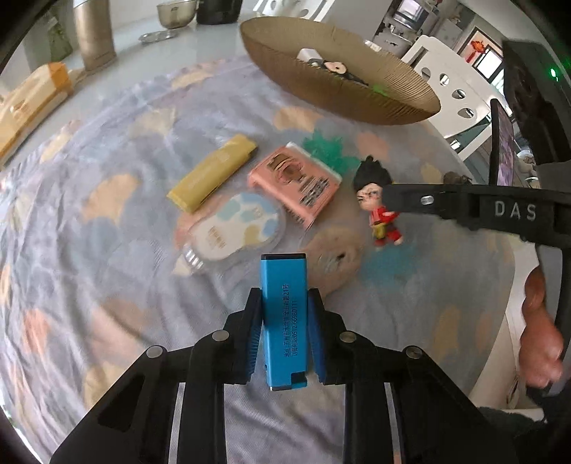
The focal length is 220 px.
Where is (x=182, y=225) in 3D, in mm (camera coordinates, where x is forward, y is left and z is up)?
(140, 69, 9)

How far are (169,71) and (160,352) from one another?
1.065 ft

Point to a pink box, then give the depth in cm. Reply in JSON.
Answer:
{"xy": [294, 183], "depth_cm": 14.8}

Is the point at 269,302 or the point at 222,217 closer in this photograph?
the point at 269,302

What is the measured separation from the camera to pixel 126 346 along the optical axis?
10.1cm

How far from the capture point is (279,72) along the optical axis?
15.5 cm

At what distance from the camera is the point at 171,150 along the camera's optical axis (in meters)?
0.159

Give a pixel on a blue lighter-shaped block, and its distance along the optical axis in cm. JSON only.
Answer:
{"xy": [283, 314], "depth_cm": 11.1}

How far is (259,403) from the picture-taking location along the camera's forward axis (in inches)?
4.24

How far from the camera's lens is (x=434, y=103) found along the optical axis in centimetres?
18.8

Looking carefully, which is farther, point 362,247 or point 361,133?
point 361,133

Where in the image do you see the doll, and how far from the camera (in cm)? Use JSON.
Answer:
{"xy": [373, 194], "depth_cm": 14.0}

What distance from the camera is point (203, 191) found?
142 mm

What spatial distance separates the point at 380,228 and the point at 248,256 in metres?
0.095

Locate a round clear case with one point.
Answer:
[232,232]

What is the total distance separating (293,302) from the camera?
0.113 meters

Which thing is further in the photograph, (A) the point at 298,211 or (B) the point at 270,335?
(A) the point at 298,211

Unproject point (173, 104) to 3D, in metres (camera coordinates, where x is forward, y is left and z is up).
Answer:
(0.180, 0.116, 0.141)

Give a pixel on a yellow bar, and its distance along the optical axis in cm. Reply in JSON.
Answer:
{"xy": [214, 175], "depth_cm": 14.7}

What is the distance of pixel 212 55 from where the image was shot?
0.238m

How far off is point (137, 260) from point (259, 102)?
193 mm

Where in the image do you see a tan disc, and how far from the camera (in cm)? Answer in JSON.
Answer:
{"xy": [332, 253], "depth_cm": 14.5}

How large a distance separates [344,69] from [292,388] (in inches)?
13.36
